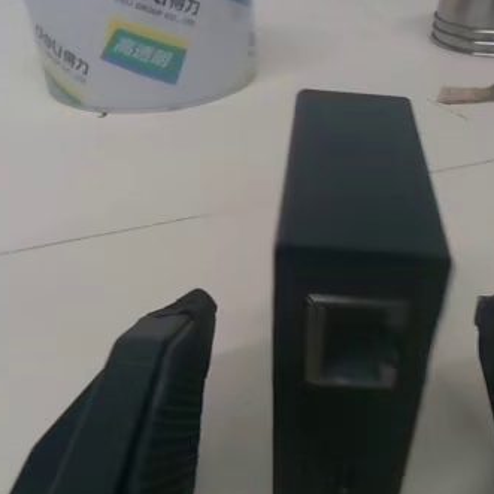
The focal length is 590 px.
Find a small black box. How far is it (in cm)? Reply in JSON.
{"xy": [355, 278], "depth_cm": 6.9}
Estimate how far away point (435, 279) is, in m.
0.068
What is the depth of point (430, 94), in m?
0.272
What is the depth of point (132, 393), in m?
0.069
